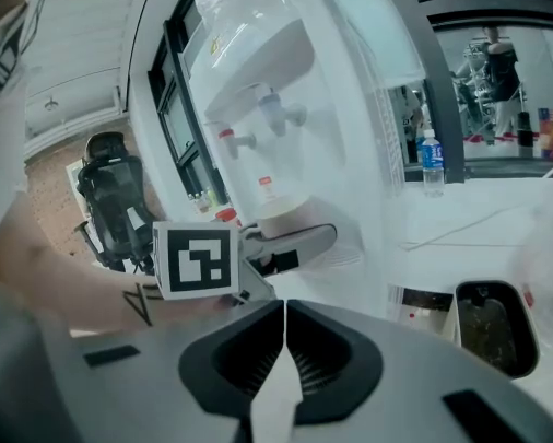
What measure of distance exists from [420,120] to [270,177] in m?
0.847

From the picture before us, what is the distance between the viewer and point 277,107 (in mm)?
157

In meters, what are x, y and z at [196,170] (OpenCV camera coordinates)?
(-1.066, -0.675, 2.010)

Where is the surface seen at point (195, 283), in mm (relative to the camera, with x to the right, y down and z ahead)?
(-65, 50, 120)

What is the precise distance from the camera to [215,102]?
23.3 centimetres

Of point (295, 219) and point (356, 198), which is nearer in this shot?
point (356, 198)

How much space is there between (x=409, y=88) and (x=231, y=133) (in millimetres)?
762

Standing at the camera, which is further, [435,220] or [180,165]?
[180,165]

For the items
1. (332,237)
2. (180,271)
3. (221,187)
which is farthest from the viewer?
(221,187)

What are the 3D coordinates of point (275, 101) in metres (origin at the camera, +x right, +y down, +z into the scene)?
(-0.001, -0.130, 0.154)

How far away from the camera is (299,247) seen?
0.170 m

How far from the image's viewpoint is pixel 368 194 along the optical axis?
15.3 cm

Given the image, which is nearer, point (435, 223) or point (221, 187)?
point (435, 223)

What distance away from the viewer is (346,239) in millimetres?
223

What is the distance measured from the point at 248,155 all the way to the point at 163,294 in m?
0.252

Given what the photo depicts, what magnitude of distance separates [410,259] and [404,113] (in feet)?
2.237

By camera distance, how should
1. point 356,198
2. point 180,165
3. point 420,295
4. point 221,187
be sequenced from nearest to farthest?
point 356,198
point 420,295
point 221,187
point 180,165

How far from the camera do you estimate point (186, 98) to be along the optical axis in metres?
1.203

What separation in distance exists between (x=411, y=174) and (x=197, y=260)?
0.751 metres

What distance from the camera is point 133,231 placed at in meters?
0.931

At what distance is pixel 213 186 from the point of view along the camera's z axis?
1.518 metres

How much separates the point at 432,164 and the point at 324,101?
1.448ft

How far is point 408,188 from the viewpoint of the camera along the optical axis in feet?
1.656
